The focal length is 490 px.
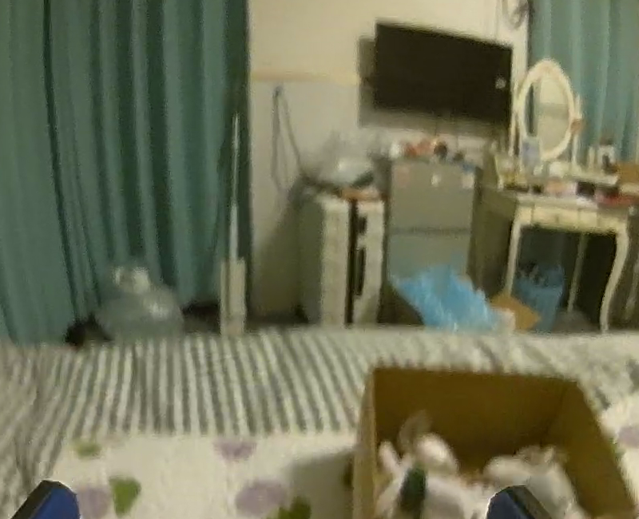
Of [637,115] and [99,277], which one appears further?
[637,115]

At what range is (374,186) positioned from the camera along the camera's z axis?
6.619ft

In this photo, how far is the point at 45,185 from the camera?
192.6 centimetres

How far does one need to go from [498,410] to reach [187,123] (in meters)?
2.06

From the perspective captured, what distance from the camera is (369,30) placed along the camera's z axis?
214.9 cm

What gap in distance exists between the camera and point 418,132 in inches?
90.99

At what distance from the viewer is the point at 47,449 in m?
0.43

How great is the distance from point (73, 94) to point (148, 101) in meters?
0.36

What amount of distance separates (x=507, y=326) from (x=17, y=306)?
71.92 inches

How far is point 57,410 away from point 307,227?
5.527 feet

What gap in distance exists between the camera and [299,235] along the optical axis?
7.478 feet

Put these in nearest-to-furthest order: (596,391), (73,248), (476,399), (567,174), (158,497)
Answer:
(158,497), (476,399), (596,391), (73,248), (567,174)

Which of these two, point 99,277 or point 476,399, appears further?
point 99,277

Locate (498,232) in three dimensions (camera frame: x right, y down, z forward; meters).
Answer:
(0.845, -0.149, 2.244)

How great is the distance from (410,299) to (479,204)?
0.83m

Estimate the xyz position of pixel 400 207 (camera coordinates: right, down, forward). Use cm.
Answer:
(33.1, -21.6, 200.7)

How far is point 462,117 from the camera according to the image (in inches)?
90.30

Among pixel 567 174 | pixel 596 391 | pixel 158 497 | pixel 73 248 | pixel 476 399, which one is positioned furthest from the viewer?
pixel 567 174

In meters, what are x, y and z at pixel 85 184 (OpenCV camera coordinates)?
(-1.065, -0.385, 2.098)

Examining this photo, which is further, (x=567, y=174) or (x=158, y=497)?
(x=567, y=174)

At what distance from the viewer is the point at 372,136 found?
2.28 metres

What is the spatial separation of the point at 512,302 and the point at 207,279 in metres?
1.43

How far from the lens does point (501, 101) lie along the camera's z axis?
229.6 cm
